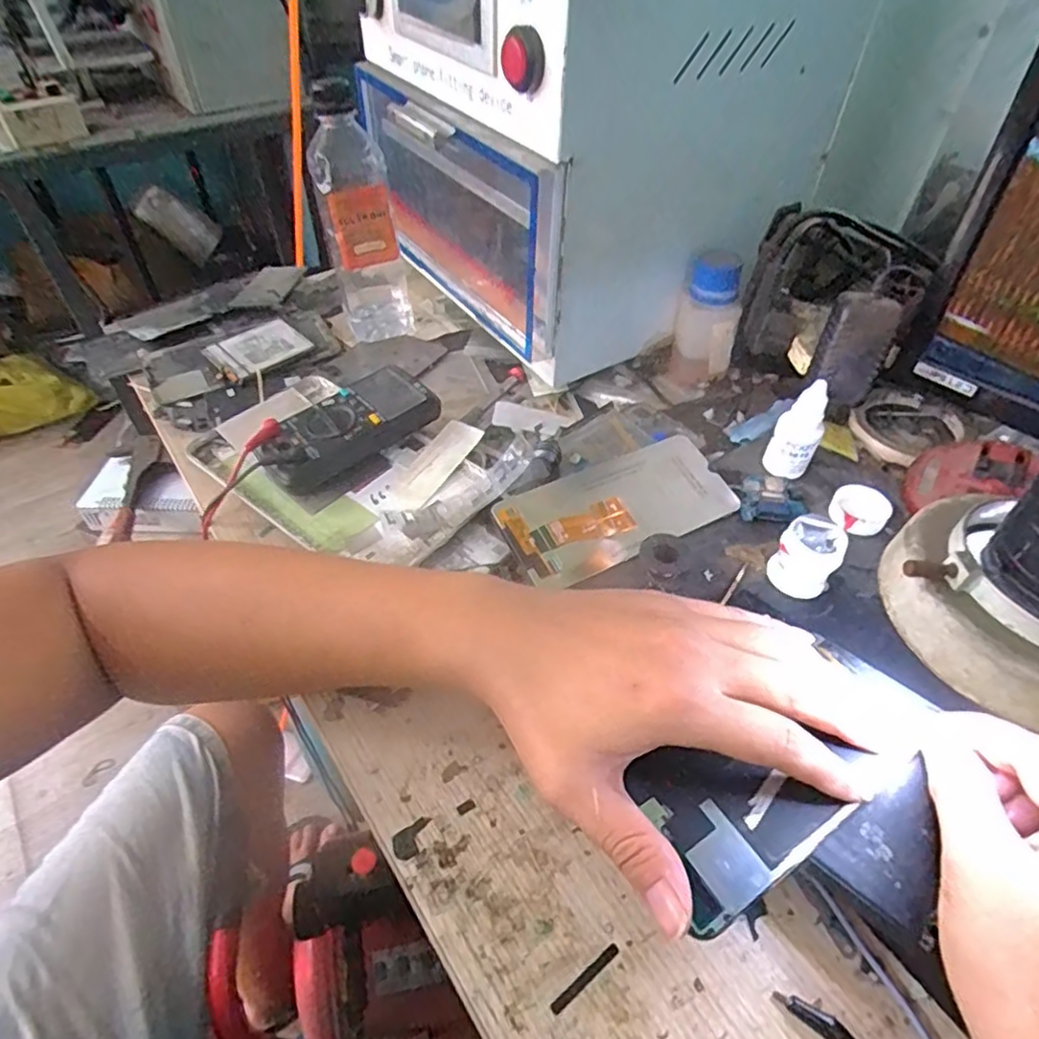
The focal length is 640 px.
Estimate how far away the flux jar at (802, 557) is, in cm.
38.1
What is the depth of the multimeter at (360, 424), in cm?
46.7
